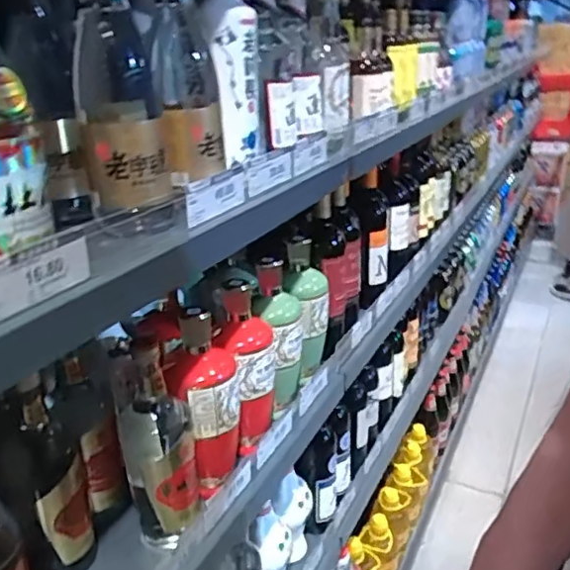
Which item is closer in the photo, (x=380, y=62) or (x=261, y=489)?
(x=261, y=489)

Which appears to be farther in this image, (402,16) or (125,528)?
(402,16)

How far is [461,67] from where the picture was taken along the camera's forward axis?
140.9cm

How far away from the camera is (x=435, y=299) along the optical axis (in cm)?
166.5

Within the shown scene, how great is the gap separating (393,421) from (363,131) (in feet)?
2.34

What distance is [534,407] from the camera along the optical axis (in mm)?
2270

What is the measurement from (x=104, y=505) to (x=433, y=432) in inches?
47.32

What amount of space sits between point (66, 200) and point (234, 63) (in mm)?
218

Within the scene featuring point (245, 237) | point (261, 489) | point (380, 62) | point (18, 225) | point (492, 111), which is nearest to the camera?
point (18, 225)

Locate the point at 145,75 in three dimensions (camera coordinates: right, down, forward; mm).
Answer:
(-141, -212, 607)

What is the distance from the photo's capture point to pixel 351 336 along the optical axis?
1.01m

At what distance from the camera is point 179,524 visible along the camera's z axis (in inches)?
24.98

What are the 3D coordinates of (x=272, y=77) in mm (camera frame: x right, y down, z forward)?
(-14, -230, 669)

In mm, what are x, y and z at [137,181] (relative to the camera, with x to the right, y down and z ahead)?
(-124, -87, 503)

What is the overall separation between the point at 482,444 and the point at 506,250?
827 millimetres

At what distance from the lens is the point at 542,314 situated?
270.3 centimetres

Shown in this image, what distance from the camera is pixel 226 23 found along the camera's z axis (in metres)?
0.59

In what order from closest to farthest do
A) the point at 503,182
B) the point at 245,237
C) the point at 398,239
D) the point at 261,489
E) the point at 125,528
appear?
the point at 245,237 < the point at 125,528 < the point at 261,489 < the point at 398,239 < the point at 503,182

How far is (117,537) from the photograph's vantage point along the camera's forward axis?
2.145 feet

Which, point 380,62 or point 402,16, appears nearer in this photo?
point 380,62

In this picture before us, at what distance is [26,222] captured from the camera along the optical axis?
0.40 metres

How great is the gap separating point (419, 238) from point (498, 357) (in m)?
1.43

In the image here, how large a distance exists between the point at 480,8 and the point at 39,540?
5.034 feet
